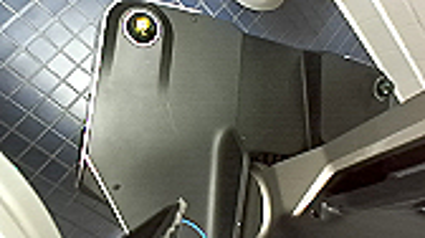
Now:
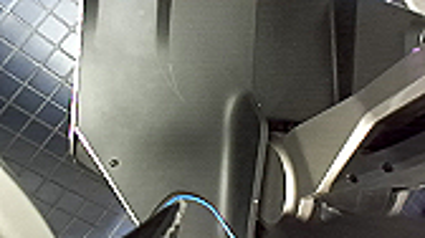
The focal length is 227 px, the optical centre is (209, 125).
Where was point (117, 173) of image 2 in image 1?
[119, 196]
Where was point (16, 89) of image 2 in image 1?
[20, 117]
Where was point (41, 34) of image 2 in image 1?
[50, 69]
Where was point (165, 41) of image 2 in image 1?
[166, 86]
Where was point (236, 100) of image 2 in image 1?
[223, 134]
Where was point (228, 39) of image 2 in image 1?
[217, 84]
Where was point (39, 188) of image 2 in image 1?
hidden
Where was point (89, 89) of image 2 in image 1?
[101, 123]
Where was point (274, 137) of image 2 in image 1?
[255, 168]
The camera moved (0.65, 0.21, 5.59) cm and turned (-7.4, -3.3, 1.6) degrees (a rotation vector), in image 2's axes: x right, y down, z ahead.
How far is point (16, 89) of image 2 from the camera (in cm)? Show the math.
Same point in image 1: (20, 117)
Lens distortion: small
With the camera's turn undone = (20, 117) rotated by (7.4, 3.3, -1.6) degrees = (39, 93)
Shift in x = 39 - 16 = 23 px
Pixels from centre = 39 - 209 = -170 px
Depth = (focal length * move right - pixels from centre * move ahead) / shift = (227 * 0.65 - (-170) * 5.59) / 23 = (147.55 - (-950.3)) / 23 = 1097.85 / 23 = 47.7 cm
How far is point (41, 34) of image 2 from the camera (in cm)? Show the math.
Same point in image 1: (50, 69)
Lens distortion: small
With the camera's turn undone = (50, 69) rotated by (7.4, 3.3, -1.6) degrees = (61, 44)
Shift in x = 61 - 41 = 20 px
Pixels from centre = 61 - 209 = -148 px
Depth = (focal length * move right - pixels from centre * move ahead) / shift = (227 * 0.65 - (-148) * 5.59) / 20 = (147.55 - (-827.32)) / 20 = 974.87 / 20 = 48.7 cm
